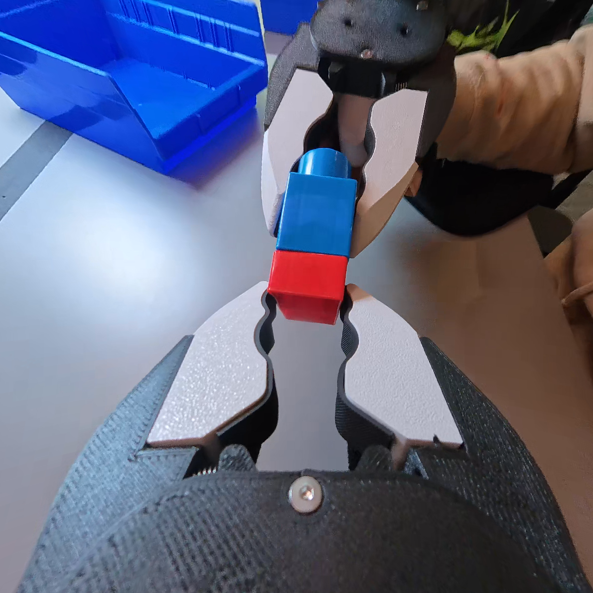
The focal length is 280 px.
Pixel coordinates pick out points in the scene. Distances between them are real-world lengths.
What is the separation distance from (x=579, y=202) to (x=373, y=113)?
1.876 metres

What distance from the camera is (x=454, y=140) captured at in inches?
10.59

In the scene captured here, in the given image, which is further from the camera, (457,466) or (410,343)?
(410,343)

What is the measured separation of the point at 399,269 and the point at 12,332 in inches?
13.44

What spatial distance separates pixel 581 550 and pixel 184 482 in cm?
26.1

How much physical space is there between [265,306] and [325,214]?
4.6 centimetres

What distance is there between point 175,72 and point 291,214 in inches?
19.45

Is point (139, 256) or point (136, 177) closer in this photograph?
point (139, 256)

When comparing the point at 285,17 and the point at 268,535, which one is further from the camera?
the point at 285,17

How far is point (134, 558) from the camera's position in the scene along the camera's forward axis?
42mm

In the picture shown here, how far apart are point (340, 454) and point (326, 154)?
0.187m

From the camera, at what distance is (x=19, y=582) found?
0.509 feet

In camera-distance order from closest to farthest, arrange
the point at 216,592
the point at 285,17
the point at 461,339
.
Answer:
the point at 216,592 < the point at 461,339 < the point at 285,17

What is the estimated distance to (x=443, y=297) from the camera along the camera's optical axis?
0.838ft

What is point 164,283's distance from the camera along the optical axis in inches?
10.24

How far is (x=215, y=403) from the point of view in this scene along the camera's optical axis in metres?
0.071

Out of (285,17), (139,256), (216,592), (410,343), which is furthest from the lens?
(285,17)

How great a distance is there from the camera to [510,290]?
25.9 cm

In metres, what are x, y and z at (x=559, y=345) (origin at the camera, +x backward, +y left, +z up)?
(-0.230, -0.231, -0.044)

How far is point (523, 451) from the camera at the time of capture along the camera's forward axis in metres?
0.058

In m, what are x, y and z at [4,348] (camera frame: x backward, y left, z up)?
(-0.226, 0.231, -0.042)

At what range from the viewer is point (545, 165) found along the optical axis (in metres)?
0.308

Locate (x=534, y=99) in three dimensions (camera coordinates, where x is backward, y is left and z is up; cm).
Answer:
(-26.1, -22.7, 18.7)
